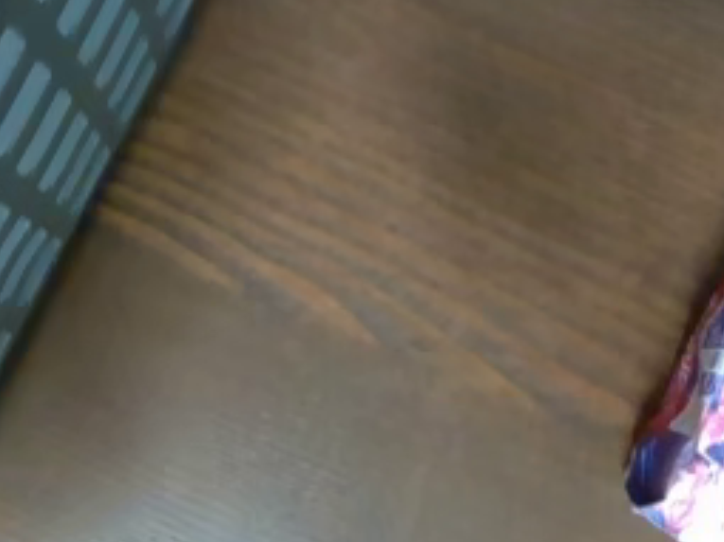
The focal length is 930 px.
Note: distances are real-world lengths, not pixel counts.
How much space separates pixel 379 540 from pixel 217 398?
0.09m

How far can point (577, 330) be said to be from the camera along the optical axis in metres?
0.38

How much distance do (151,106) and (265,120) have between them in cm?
4.8

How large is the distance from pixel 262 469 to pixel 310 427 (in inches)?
0.99

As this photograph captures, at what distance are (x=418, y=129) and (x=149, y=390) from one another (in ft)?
0.51

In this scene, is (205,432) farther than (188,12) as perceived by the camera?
No

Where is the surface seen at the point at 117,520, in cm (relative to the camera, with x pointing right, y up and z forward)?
(-9.5, -9.8, 37.0)

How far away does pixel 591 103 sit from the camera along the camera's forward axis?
395 mm

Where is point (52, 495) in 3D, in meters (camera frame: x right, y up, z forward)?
(-0.120, -0.088, 0.372)

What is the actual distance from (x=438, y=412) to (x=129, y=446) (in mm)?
124

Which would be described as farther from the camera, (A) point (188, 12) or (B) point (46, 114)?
(A) point (188, 12)

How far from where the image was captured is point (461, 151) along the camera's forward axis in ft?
1.29

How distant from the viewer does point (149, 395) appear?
378 mm

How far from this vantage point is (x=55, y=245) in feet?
1.18

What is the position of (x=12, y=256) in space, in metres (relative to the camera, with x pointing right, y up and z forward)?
(-0.117, 0.005, 0.323)

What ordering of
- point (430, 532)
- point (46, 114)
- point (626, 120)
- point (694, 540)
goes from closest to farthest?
point (46, 114), point (694, 540), point (430, 532), point (626, 120)

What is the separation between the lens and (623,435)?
0.37 metres

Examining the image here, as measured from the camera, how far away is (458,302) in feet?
1.25

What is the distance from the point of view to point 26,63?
265 millimetres

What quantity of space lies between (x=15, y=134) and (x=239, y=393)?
142 millimetres

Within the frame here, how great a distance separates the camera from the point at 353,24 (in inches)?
15.82

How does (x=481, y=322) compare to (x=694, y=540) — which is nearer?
(x=694, y=540)

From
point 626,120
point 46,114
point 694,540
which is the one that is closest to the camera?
point 46,114
